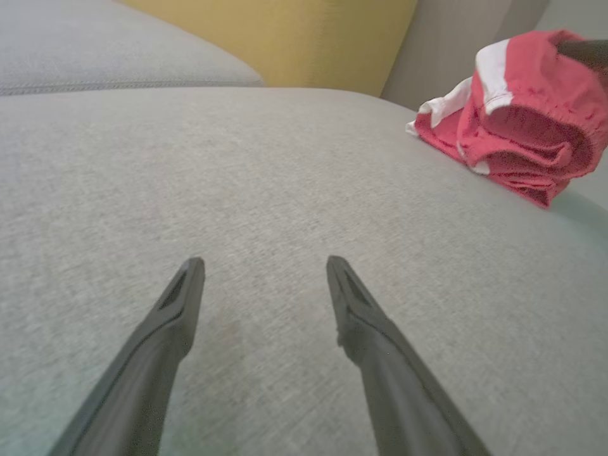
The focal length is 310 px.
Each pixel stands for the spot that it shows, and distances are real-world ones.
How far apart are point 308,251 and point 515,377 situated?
105mm

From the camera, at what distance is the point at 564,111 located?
0.947 feet

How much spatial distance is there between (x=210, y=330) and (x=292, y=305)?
35mm

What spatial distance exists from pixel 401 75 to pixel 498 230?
69.6cm

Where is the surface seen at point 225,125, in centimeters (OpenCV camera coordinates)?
(-6.1, -8.0, 24.0)

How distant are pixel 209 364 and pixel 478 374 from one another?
111 mm

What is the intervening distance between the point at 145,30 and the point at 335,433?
755mm

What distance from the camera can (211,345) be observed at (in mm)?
101

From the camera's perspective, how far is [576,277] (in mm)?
228

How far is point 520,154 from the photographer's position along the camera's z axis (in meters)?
0.311

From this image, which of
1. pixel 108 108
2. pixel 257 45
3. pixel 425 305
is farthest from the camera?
pixel 257 45

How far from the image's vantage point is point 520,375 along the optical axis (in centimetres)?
14.3

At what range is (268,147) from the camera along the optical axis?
22.7 cm

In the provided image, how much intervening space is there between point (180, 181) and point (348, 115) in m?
0.250

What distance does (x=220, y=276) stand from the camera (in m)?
0.123

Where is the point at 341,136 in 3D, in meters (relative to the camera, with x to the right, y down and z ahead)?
(0.033, -0.082, 0.289)

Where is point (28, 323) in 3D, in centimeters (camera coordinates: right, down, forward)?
(-8.7, 3.0, 8.5)

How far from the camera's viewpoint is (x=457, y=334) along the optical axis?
14.6cm

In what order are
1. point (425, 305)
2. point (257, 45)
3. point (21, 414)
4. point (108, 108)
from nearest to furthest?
point (21, 414) < point (425, 305) < point (108, 108) < point (257, 45)

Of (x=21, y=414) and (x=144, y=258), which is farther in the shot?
(x=144, y=258)

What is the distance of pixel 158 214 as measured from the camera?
13.9cm

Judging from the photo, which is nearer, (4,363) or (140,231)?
(4,363)

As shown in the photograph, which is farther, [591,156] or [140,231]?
[591,156]
